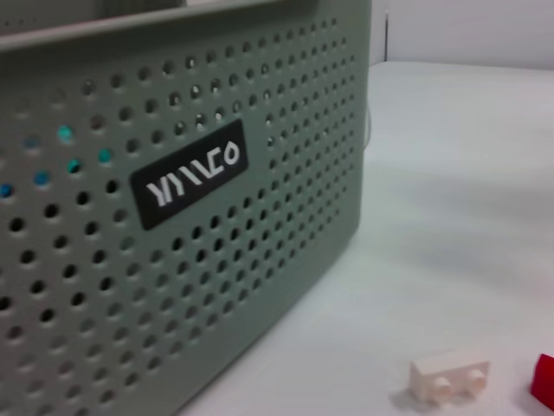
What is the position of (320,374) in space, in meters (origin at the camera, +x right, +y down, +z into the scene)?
(0.023, 0.075, 0.244)

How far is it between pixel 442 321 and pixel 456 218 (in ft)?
0.383

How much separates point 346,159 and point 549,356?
140 millimetres

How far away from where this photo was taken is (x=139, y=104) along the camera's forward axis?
6.60 inches

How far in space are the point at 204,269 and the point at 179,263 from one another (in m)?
0.015

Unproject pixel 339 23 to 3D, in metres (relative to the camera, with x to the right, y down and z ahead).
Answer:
(0.033, -0.092, 0.259)

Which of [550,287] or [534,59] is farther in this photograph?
[534,59]

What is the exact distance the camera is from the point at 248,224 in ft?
0.762

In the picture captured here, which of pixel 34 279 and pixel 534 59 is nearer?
pixel 34 279

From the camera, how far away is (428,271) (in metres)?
0.314

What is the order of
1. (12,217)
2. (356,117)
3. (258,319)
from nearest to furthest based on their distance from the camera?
(12,217) → (258,319) → (356,117)

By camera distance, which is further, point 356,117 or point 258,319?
point 356,117

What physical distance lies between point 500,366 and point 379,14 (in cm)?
71.5

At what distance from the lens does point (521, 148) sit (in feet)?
1.577

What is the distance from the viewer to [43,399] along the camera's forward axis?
16.5cm

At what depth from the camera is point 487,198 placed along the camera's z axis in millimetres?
395

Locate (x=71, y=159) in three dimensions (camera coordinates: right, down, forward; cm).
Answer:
(-5.8, -1.5, 15.3)

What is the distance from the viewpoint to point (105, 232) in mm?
168

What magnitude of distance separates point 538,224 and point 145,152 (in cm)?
28.6

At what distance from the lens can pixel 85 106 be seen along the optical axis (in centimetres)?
15.3

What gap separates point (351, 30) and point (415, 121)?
324 millimetres

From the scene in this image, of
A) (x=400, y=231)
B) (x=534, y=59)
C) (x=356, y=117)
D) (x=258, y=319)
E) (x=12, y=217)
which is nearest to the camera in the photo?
(x=12, y=217)

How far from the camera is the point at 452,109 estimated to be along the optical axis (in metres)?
0.605
